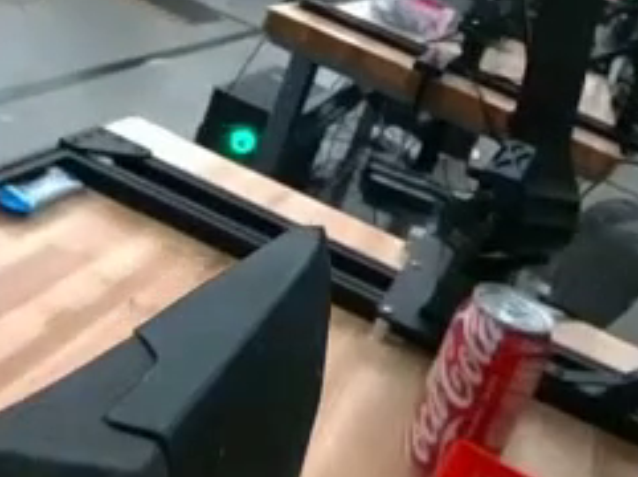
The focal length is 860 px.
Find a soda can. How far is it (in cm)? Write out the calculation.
Location: (499, 340)
Opposite edges: (431, 364), (526, 406)
Size in the image = √((526 - 431)² + (406 - 364)²) = 104 px
Real size ≈ 6.4 cm
Depth = focal length × real size / size in the image = 860 × 6.4 / 104 = 52.9 cm
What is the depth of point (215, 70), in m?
4.163
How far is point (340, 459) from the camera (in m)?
0.537
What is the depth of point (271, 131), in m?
1.862
